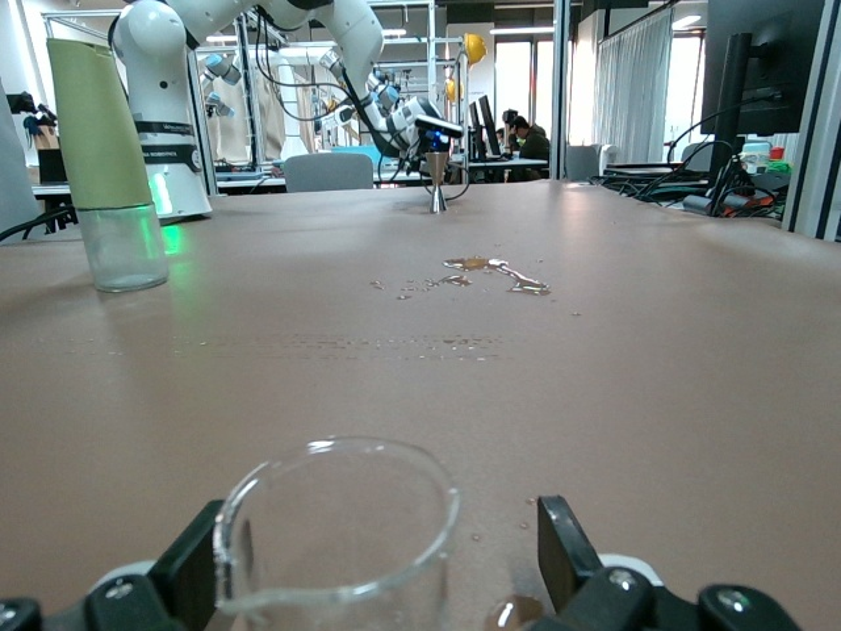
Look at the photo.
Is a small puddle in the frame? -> yes
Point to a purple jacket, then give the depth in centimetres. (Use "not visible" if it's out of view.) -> not visible
